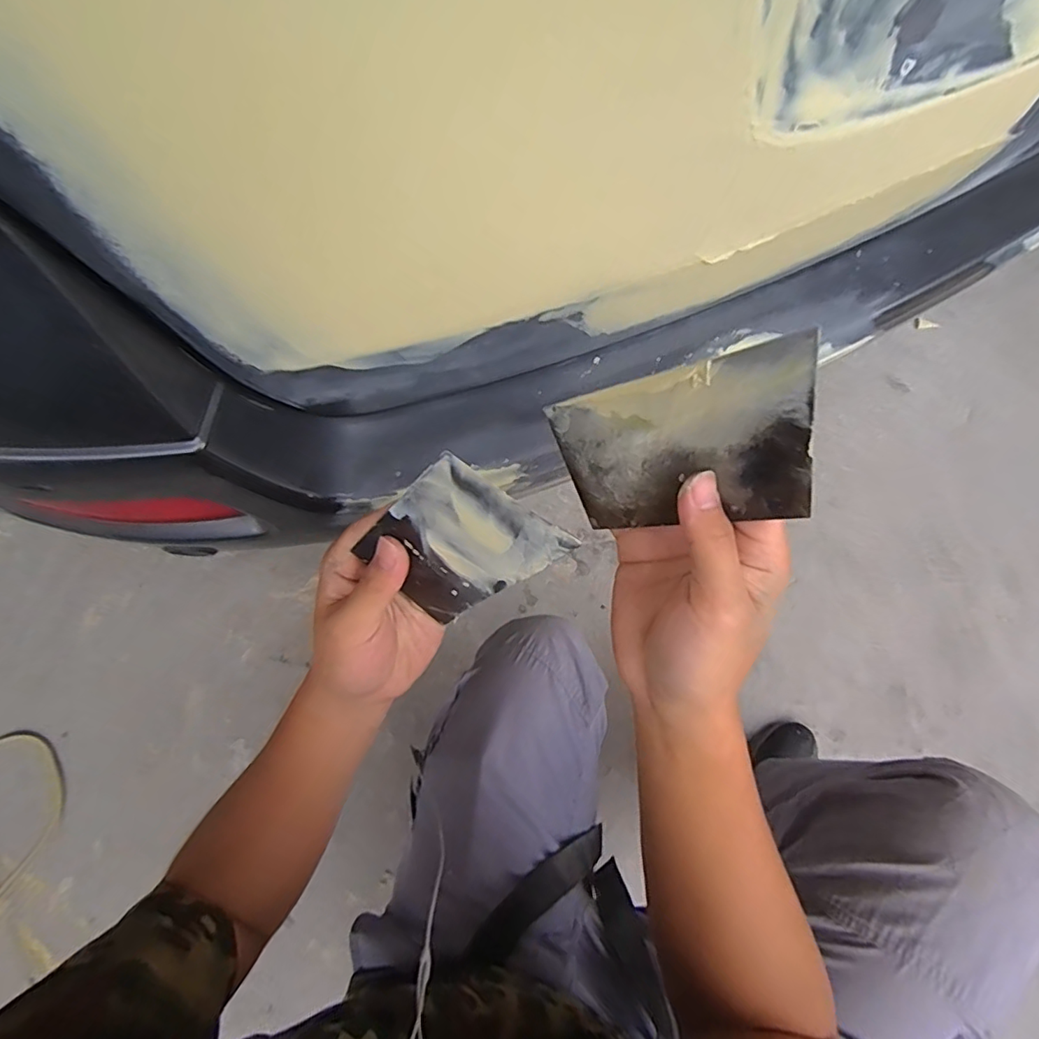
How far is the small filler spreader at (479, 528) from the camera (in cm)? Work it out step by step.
Endpoints: (415, 479), (534, 576)
True size: about 7.8 cm
Size in the image = sqrt((534 - 415)^2 + (576 - 479)^2) = 154 px
Focal length: about 540 px
Depth = focal length * true size / size in the image = 540 * 7.8 / 154 = 27.4 cm
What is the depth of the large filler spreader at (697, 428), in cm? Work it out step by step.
Endpoints: (550, 428), (818, 348)
True size: about 13.0 cm
Size in the image = sqrt((818 - 550)^2 + (428 - 348)^2) = 280 px
Depth = focal length * true size / size in the image = 540 * 13.0 / 280 = 25.1 cm
